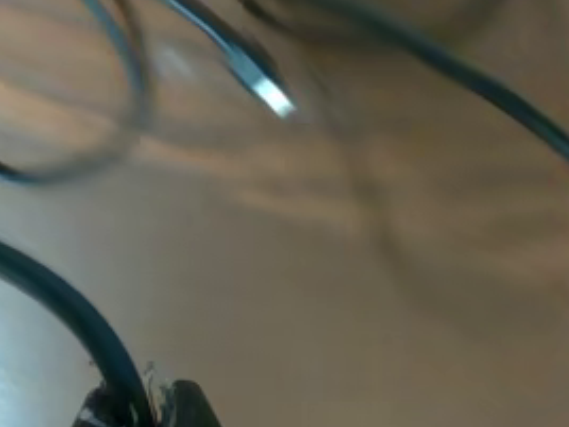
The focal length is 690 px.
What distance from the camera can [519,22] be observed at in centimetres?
29.9

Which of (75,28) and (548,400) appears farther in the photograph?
(548,400)

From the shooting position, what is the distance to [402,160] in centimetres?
29.1

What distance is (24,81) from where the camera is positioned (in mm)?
244

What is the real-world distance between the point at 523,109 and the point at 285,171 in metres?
0.10

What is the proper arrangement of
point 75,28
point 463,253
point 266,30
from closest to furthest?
point 75,28 → point 266,30 → point 463,253

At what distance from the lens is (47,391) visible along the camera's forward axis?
0.848ft

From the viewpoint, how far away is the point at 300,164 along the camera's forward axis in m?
0.28

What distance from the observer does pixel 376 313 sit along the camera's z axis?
295 mm

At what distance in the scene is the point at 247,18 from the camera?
266 mm

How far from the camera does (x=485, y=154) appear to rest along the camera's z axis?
301mm

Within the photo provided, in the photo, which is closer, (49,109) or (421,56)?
(49,109)

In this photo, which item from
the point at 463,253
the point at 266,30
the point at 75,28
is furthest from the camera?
the point at 463,253

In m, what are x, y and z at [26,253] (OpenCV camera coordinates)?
(-0.098, 0.016, 0.250)

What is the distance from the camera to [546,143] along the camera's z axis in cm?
30.9

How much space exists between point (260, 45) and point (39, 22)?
0.278ft

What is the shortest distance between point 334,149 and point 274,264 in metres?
0.05

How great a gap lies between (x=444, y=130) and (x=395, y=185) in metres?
0.03

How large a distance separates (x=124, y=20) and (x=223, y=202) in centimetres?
8.0

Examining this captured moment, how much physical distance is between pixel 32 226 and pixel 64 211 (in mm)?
13

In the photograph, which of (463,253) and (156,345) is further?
(463,253)

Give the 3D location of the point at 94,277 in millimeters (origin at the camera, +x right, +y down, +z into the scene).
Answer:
(-73, 25, 259)

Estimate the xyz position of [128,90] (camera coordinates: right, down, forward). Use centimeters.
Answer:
(-5.9, -4.7, 25.5)
